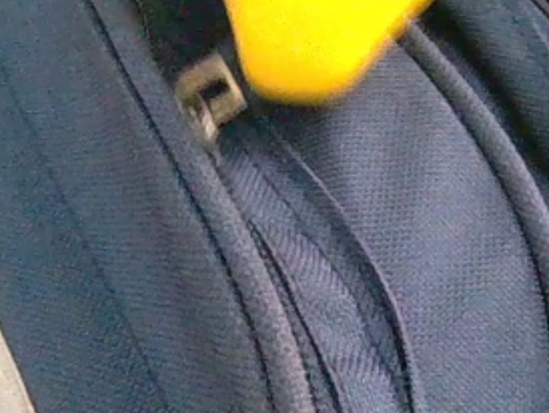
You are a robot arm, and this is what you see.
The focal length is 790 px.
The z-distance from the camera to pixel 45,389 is 0.126 m.
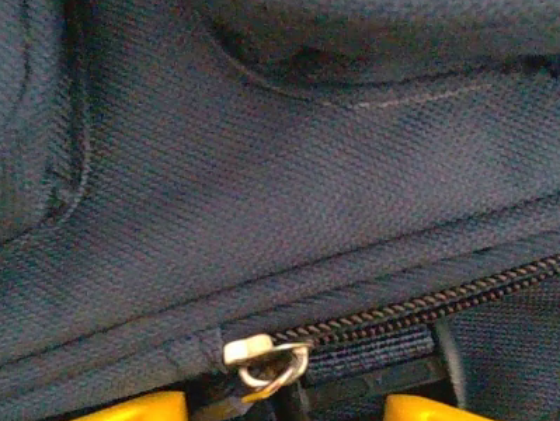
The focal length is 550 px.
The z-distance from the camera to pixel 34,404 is 0.080 m.
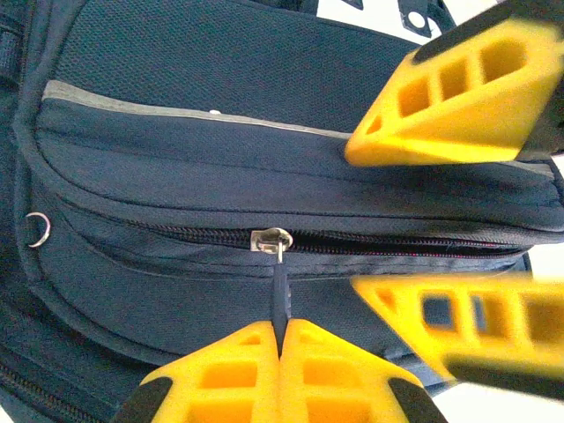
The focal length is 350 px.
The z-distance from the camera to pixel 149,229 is 0.105 m.
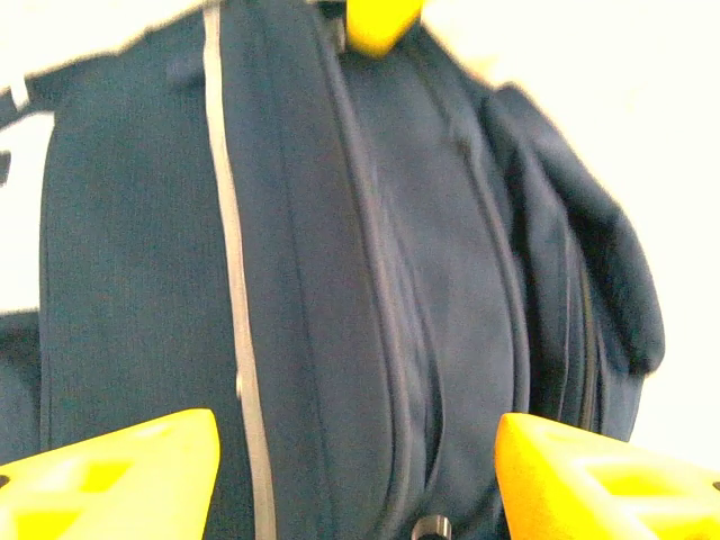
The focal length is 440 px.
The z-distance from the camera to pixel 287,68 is 0.162 m.
